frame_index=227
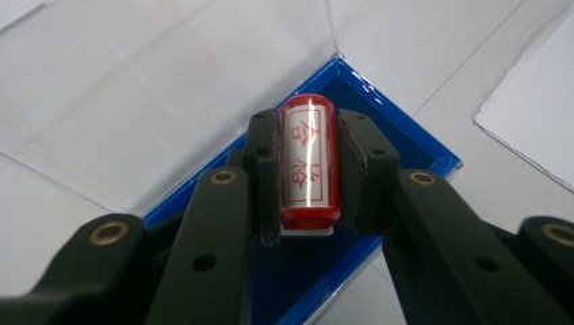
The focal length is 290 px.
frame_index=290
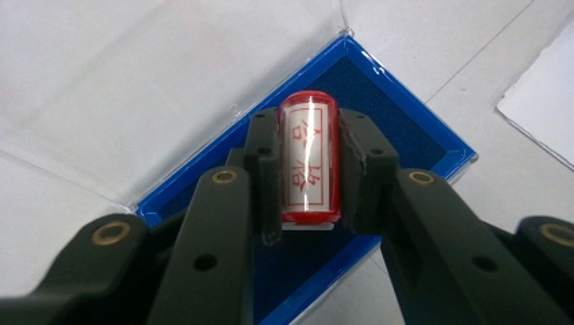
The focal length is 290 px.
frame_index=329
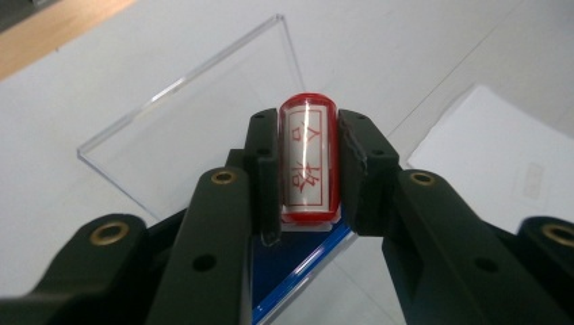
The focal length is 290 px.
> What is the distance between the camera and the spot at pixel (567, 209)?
21.3 cm
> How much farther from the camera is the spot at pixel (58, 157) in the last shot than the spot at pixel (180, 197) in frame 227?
10.7 cm
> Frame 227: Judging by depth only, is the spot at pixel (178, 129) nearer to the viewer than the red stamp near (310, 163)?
No
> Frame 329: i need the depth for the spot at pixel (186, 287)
4.9 cm
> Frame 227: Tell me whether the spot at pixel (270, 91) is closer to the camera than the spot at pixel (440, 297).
No
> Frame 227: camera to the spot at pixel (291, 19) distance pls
18.8 cm
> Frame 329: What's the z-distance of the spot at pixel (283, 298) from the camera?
18.6 cm
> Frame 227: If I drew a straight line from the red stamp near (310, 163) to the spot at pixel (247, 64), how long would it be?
10.3 cm
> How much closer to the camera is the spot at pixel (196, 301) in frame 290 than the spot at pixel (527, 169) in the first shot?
10.5 cm
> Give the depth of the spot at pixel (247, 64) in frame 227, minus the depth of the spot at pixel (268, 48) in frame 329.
-10.6 cm
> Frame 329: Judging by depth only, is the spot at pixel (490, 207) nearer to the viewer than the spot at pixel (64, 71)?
Yes
